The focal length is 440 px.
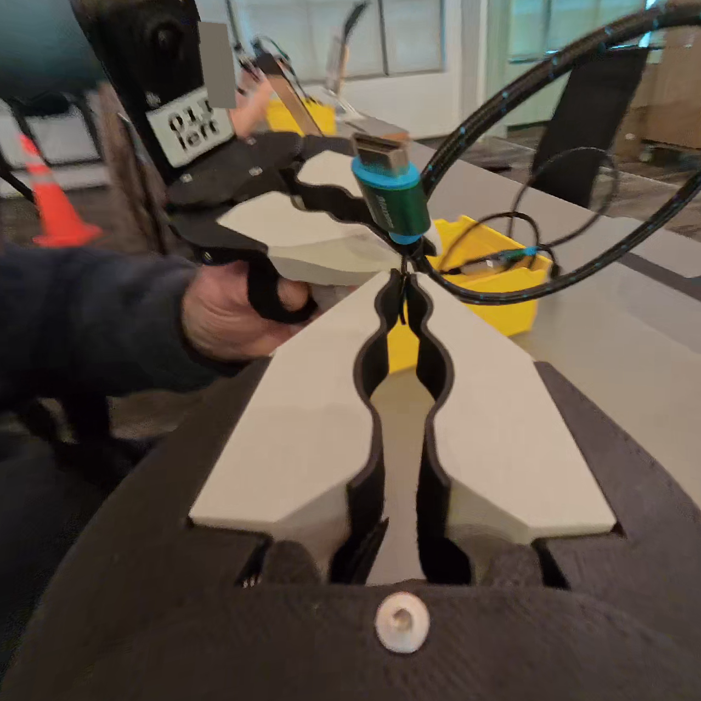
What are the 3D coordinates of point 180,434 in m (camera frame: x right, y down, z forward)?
(-0.029, 0.014, 0.082)

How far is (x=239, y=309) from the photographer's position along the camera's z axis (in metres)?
0.235

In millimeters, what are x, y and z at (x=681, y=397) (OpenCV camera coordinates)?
(348, 48, 432)

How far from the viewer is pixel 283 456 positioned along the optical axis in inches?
3.02

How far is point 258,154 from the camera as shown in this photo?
0.731 ft

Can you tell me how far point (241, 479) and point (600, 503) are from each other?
0.056 meters

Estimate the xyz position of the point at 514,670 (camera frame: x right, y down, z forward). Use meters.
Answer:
(0.017, 0.033, 0.047)

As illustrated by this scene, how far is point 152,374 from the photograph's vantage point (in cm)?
34.9

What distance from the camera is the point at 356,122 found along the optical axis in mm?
2185

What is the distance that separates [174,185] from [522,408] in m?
0.212

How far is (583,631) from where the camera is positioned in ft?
0.160

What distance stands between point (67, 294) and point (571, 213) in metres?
0.936

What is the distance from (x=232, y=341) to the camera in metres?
0.277

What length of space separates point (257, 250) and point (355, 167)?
6.5cm

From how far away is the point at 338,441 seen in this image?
0.257 ft

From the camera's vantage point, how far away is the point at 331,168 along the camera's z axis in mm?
198
